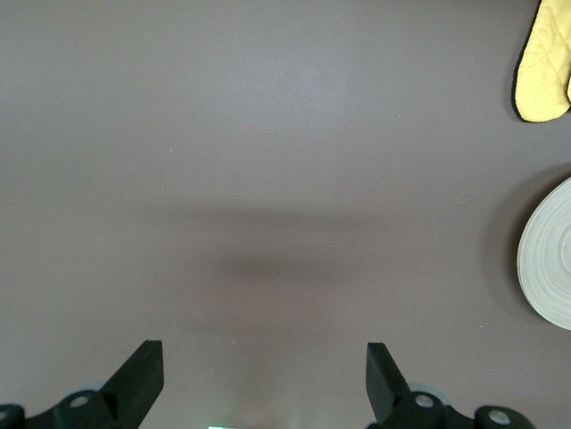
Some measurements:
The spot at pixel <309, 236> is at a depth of 59.4 cm.
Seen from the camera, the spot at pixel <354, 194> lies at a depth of 57.8 cm.
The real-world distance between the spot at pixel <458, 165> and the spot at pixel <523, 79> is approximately 15.4 cm.
